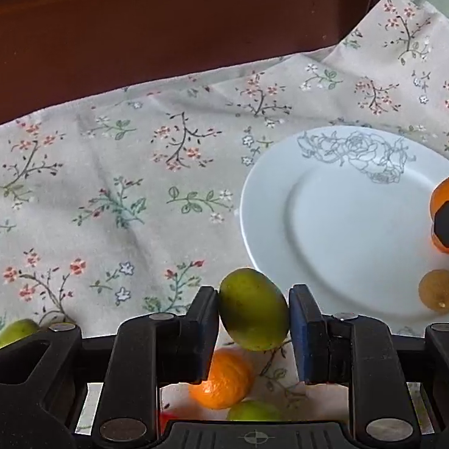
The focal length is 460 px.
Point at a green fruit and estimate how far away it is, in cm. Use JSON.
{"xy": [254, 307], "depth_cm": 13.9}
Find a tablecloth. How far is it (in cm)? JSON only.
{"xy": [12, 205], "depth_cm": 27.8}
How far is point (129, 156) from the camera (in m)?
0.325
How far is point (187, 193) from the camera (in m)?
0.312
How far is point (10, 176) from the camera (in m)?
0.297
